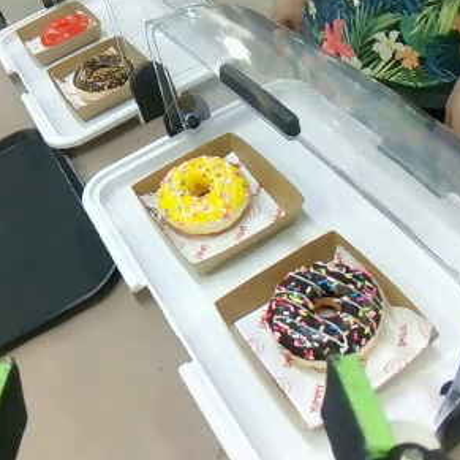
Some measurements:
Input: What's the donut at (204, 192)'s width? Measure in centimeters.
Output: 9.2 cm
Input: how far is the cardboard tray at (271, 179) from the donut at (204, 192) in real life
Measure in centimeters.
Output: 6.9 cm
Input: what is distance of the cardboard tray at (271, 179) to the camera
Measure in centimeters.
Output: 56.8 cm
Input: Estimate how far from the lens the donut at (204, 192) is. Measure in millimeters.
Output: 585 mm
